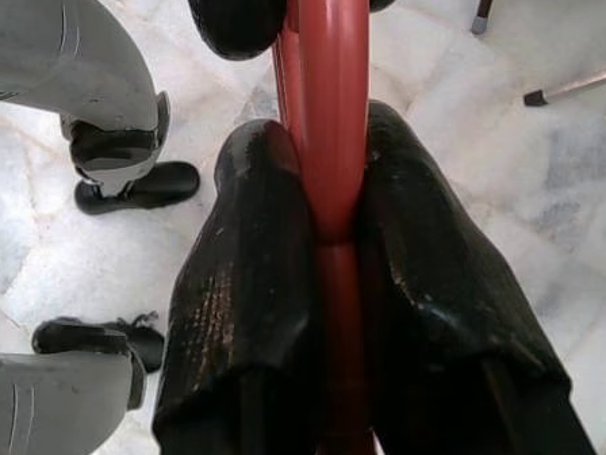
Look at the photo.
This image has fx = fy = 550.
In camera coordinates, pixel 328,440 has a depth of 7 cm.
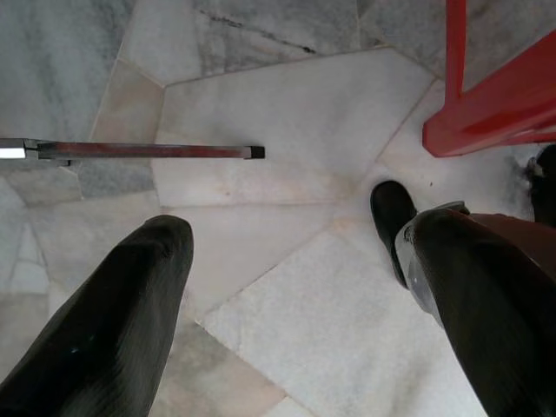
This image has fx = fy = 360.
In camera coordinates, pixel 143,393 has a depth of 7 cm.
